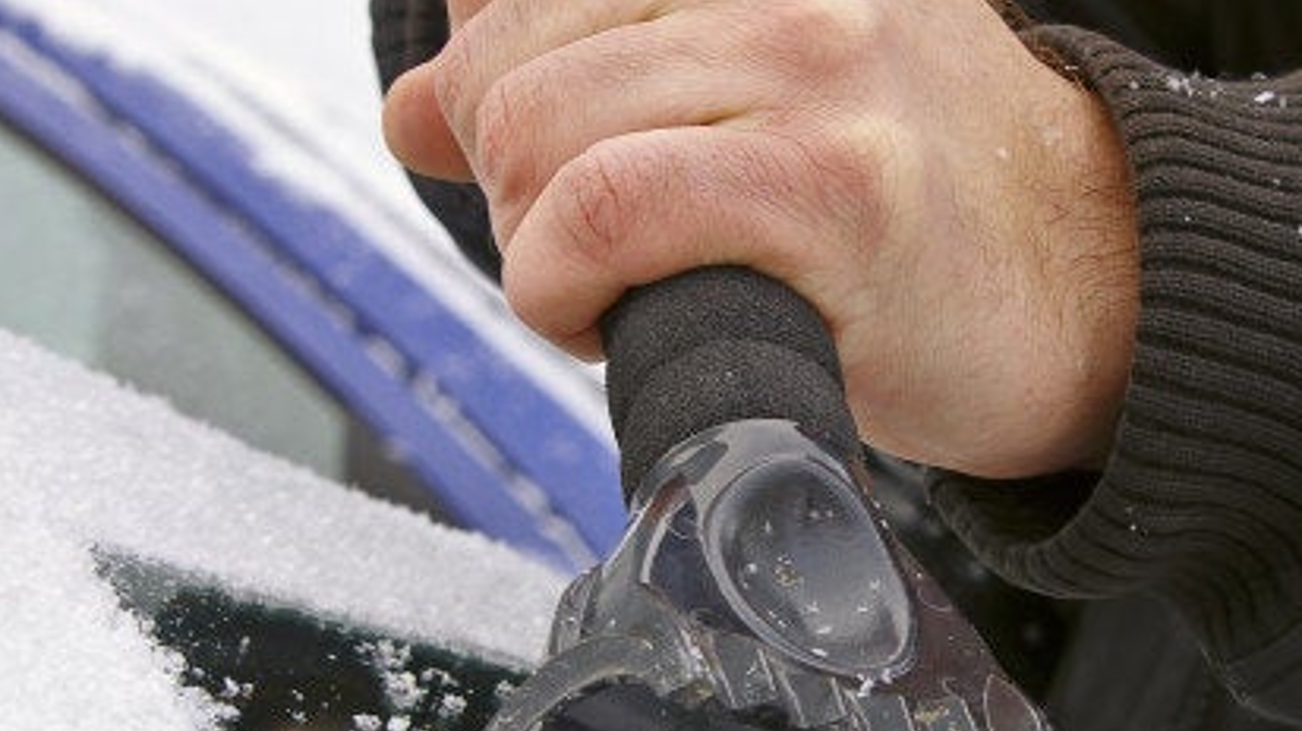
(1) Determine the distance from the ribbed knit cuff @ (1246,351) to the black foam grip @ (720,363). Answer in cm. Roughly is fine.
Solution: 12 centimeters
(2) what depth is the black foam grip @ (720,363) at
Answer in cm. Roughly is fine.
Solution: 51 centimeters
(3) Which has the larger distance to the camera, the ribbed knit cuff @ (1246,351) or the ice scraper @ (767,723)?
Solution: the ribbed knit cuff
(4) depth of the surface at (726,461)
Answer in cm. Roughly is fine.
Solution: 49 centimeters
